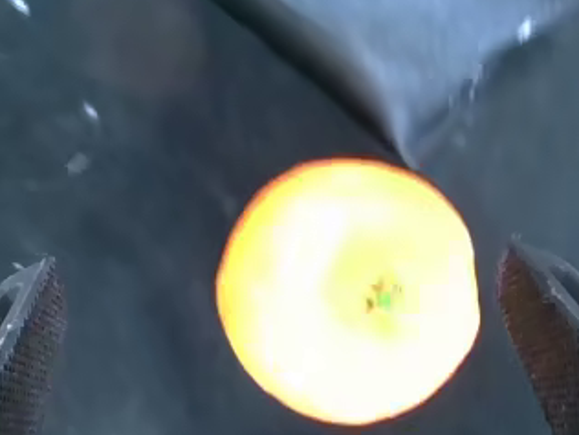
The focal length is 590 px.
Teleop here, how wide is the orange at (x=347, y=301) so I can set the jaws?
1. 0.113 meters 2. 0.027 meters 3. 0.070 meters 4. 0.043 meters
3.
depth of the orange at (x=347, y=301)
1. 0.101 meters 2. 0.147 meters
2.
